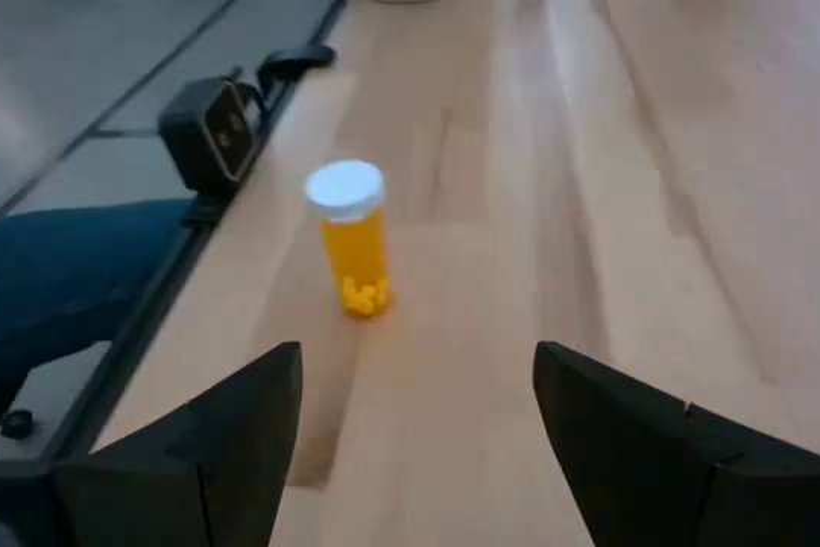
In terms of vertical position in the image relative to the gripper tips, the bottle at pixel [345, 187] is further up.
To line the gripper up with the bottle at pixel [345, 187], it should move 0.019 metres to the left and 0.025 metres up.
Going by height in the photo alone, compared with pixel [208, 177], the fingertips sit lower.
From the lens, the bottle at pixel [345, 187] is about 0.167 metres away.
